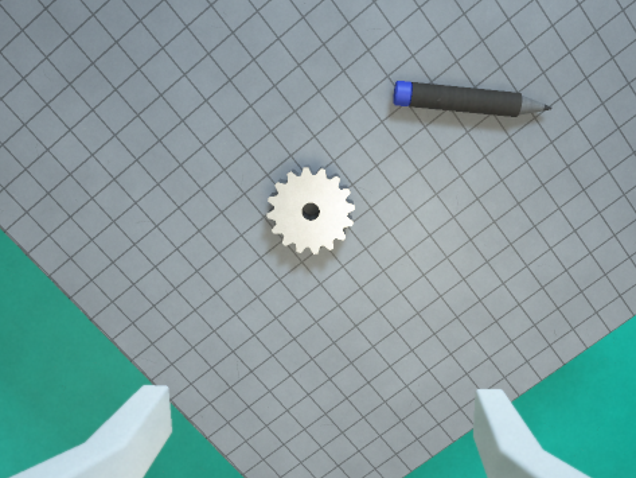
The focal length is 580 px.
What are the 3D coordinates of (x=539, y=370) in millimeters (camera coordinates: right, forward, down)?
(160, 406, 95)

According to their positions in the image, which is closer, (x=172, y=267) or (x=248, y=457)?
(x=172, y=267)

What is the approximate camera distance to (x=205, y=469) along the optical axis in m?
1.443

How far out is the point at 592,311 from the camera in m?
0.396

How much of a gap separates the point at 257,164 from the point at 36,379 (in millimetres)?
1254

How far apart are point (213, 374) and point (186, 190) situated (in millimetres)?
131

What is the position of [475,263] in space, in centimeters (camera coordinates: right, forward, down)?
(10.7, 39.0, 1.6)

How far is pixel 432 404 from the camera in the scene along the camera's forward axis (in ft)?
1.356

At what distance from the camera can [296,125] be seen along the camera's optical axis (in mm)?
374

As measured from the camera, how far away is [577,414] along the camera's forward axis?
1.390m

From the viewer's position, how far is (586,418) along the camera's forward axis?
1.392m

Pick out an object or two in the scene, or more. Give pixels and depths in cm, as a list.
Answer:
- marker (464, 100): 35.3 cm
- gear (304, 222): 36.7 cm

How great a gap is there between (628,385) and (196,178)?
53.42 inches

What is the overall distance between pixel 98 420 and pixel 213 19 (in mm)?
1290

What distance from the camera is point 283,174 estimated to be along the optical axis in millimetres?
381

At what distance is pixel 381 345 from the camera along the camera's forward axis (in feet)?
1.327
